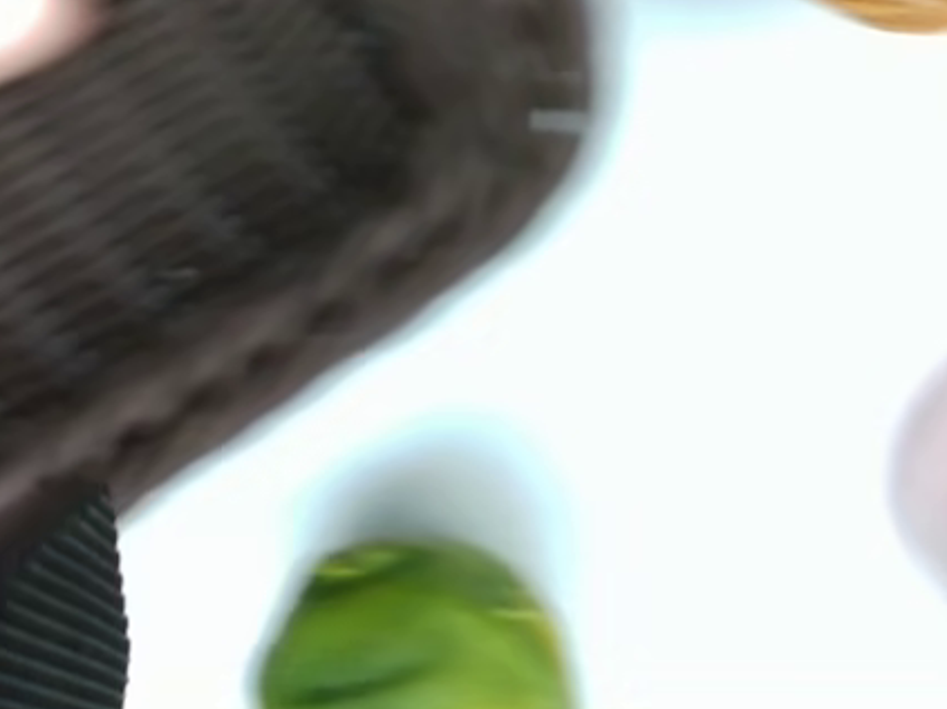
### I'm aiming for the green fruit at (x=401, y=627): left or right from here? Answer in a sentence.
To center on the green fruit at (x=401, y=627), the arm must translate left.

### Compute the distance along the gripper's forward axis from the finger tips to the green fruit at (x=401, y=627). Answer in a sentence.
Projected onto the approach axis, the distance from the fingertips to the green fruit at (x=401, y=627) comes to 3.2 inches.

